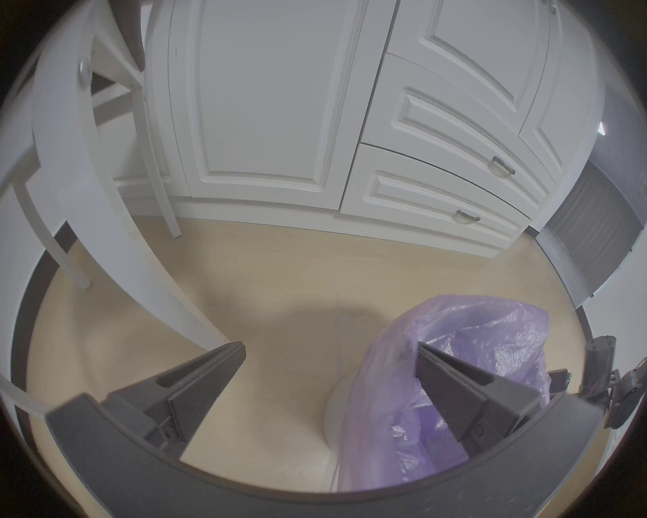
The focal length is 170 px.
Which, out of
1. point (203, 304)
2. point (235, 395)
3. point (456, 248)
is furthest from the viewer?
point (456, 248)

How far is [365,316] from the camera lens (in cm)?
36.4

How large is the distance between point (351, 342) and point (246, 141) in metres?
0.460

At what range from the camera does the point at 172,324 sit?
0.118 m

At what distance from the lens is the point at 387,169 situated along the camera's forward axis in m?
0.354

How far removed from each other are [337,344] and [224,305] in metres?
0.240

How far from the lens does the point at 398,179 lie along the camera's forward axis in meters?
0.375

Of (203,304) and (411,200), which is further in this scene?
(411,200)

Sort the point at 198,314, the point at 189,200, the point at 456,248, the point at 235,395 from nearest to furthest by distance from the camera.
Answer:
the point at 198,314 → the point at 235,395 → the point at 189,200 → the point at 456,248

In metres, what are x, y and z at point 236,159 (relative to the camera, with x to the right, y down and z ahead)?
(-0.192, -0.221, 0.329)

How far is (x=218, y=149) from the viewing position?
1.002ft

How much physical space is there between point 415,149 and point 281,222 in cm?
38.6

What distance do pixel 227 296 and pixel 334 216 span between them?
0.331 metres

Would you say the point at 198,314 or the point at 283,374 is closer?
the point at 198,314

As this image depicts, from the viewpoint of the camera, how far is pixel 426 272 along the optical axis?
19.05 inches

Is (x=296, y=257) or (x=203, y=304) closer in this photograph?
(x=203, y=304)

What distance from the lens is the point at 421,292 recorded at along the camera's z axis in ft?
1.414

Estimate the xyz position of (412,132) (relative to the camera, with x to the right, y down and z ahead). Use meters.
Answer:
(0.182, -0.260, 0.284)

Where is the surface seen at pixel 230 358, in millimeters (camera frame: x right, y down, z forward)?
(-48, 52, 77)

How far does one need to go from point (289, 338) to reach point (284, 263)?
18.1cm

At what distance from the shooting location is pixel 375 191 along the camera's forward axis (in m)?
0.401

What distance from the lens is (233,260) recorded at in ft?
1.295

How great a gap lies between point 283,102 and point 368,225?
0.372 m
